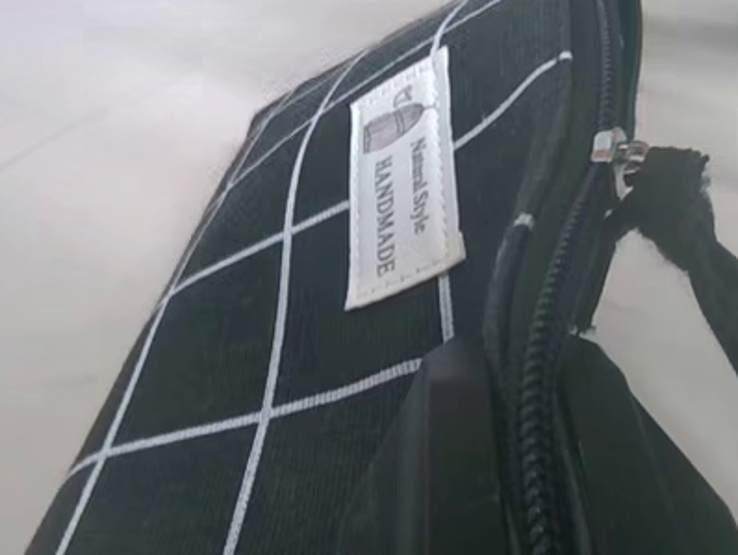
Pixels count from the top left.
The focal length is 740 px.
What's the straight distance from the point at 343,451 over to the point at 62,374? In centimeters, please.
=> 11.7 cm
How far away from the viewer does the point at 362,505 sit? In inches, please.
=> 2.7 in
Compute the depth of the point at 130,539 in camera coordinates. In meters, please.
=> 0.130 m
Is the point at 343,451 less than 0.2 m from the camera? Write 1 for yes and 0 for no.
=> 1
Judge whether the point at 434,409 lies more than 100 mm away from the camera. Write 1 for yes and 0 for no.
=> 0
